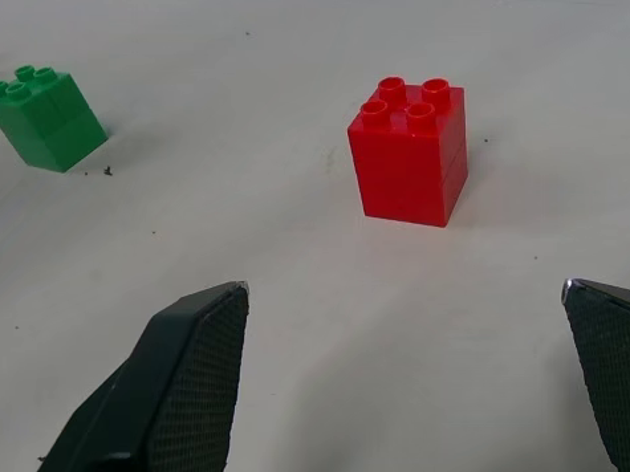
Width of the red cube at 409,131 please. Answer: 3.8 centimetres.
